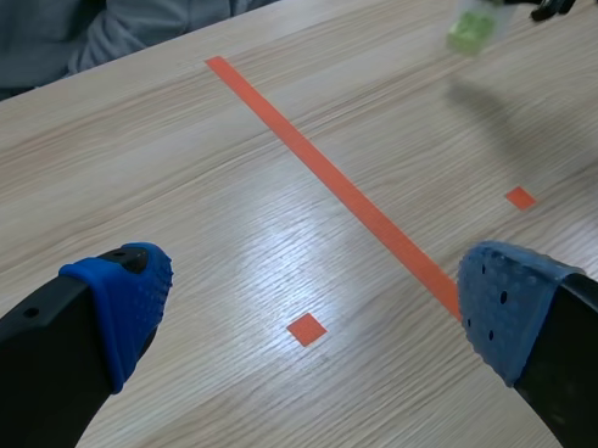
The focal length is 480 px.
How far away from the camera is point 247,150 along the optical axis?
0.43m

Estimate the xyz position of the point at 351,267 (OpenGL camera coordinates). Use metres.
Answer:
(0.038, -0.032, -0.358)

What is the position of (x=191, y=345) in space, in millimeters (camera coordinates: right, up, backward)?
(-73, -82, -318)

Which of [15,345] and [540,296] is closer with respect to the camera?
[15,345]

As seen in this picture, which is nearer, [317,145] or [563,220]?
[563,220]

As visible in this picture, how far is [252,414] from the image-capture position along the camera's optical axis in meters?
0.29

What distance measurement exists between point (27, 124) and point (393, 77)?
367mm

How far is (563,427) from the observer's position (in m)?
0.09

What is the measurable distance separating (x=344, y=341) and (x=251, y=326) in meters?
0.06

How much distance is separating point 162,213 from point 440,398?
249mm

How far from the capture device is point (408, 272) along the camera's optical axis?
0.35 m

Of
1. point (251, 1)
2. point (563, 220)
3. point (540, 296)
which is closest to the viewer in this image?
point (540, 296)

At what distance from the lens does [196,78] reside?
498mm

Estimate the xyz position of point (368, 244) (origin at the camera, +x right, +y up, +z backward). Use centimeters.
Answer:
(5.3, -1.6, -37.1)

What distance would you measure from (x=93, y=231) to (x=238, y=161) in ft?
0.45

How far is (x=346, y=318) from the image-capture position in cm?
33.2

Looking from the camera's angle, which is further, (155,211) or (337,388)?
(155,211)

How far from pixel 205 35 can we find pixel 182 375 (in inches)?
15.55

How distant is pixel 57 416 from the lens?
81mm

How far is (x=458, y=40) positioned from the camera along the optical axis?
46.8 cm

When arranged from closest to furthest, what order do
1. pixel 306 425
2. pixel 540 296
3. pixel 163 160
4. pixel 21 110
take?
1. pixel 540 296
2. pixel 306 425
3. pixel 163 160
4. pixel 21 110

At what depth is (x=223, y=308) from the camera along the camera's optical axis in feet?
1.10

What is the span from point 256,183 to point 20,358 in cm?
34.2
